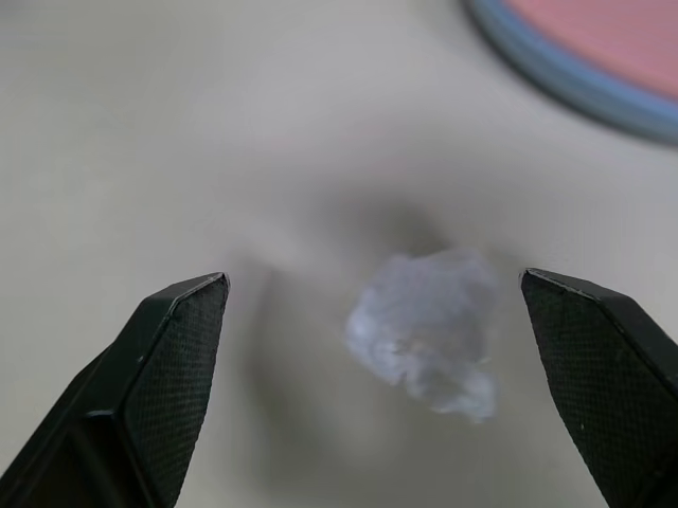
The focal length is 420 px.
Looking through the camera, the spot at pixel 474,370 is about 10.6 centimetres away.
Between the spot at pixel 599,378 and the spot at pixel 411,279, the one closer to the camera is the spot at pixel 599,378.
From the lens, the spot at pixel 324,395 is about 11.3 centimetres away.
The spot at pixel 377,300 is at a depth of 11.9 centimetres.
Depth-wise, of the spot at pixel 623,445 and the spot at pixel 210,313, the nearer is the spot at pixel 623,445.
